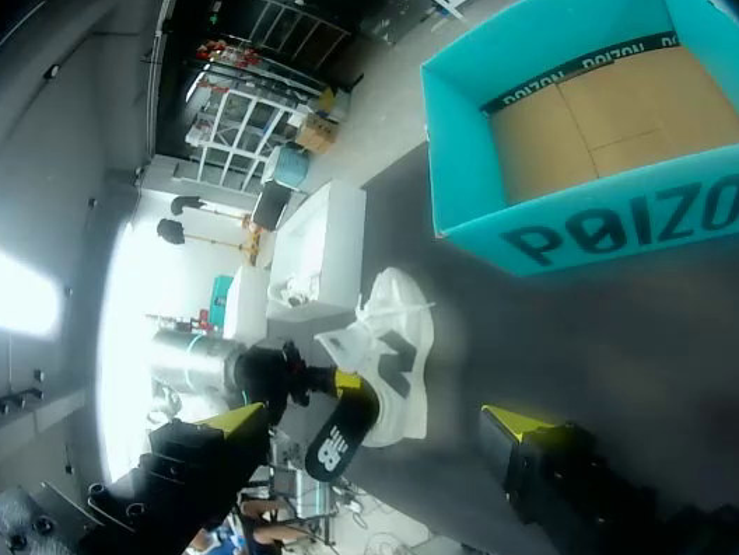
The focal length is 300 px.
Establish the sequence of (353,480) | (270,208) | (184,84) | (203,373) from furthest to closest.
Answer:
(184,84)
(270,208)
(353,480)
(203,373)

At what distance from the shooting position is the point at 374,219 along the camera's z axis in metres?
0.654

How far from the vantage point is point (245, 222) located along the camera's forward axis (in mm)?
4462

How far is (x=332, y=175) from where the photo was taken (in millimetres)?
2937

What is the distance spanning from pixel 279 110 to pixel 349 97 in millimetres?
898

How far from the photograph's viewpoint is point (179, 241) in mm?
3874

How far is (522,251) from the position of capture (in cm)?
26.2

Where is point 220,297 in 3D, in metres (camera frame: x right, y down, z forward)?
(-0.988, 0.119, 1.782)

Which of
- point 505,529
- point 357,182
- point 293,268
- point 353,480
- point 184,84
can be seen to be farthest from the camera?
point 184,84

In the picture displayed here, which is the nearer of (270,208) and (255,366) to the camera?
(255,366)

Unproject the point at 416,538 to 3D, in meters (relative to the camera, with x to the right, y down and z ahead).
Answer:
(0.248, 1.406, 1.122)

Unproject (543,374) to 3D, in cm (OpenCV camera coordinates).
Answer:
(20.1, 10.9, 28.4)

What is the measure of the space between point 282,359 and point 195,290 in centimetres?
433.9

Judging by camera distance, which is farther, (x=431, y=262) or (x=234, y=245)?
(x=234, y=245)

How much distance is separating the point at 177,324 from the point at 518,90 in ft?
6.313

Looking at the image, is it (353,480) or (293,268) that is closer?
(353,480)

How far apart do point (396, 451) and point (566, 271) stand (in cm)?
39.3

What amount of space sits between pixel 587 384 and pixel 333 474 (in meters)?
0.316

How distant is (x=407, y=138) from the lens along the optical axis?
1978mm

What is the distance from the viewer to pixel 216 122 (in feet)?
9.953

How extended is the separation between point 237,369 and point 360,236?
397 millimetres

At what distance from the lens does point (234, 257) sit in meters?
4.369

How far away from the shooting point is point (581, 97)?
0.272 m
